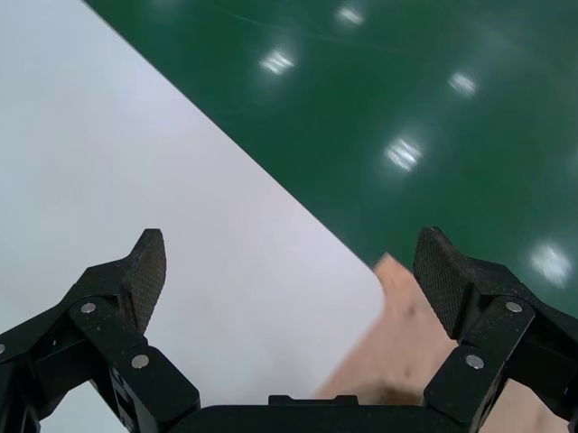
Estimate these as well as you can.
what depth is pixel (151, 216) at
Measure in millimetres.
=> ~505 millimetres
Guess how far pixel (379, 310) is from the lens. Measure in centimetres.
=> ~52.1 centimetres
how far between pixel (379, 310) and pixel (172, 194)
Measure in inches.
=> ~12.4 inches
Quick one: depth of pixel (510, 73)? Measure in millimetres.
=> ~919 millimetres
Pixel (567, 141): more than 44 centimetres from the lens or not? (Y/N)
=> Y
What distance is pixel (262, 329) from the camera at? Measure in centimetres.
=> ~47.6 centimetres
